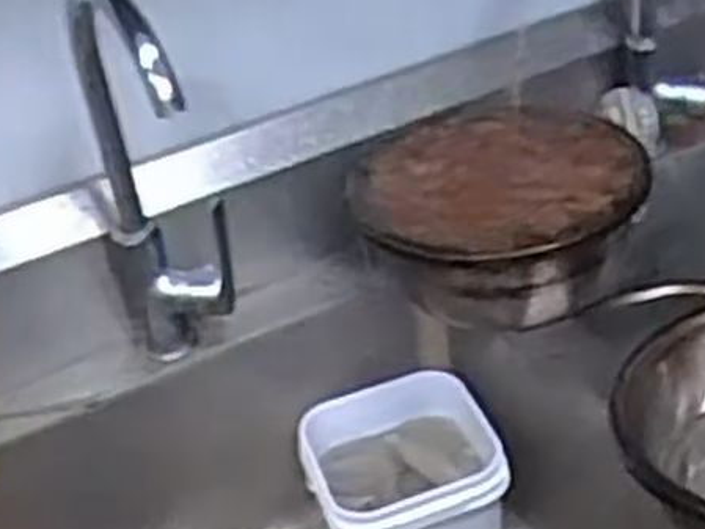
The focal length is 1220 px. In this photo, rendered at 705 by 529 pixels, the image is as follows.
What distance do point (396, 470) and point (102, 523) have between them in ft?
0.95

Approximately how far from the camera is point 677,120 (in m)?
1.35

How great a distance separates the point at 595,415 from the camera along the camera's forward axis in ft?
3.52

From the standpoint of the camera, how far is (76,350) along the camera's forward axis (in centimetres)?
117.6

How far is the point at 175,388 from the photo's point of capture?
1163mm

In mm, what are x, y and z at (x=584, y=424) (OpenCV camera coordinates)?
(214, 147, 1105)

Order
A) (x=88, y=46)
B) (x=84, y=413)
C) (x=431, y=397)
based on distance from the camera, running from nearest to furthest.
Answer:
(x=88, y=46) < (x=84, y=413) < (x=431, y=397)

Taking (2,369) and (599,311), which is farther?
(599,311)

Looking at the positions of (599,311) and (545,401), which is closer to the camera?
(545,401)

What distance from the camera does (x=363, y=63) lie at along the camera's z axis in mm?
1367

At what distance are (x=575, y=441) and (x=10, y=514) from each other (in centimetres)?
52.1

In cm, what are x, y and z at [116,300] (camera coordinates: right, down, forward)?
(-22.1, 3.5, 118.3)

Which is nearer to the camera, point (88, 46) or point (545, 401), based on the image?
point (88, 46)

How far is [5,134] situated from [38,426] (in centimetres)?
26.3

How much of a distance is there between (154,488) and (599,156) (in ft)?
1.74

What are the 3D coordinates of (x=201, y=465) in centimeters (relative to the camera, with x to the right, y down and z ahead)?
(-14.7, 19.8, 120.8)

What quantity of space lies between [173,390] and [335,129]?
0.30 metres

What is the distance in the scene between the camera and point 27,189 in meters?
1.18

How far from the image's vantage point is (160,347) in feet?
3.81

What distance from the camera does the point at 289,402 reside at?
122.4cm

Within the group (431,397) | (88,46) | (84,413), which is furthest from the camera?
(431,397)

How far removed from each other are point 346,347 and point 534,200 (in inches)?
10.75

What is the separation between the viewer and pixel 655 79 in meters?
1.34
